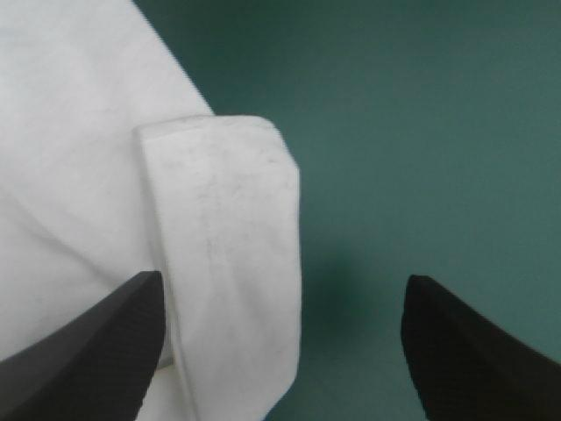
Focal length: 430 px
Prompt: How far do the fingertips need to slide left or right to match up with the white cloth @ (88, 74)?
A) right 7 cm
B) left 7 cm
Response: B)

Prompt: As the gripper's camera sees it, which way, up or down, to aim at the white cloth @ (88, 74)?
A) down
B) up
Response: B)

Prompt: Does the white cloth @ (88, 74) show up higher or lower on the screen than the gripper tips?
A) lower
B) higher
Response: B)

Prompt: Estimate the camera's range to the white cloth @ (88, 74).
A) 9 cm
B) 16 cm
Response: B)

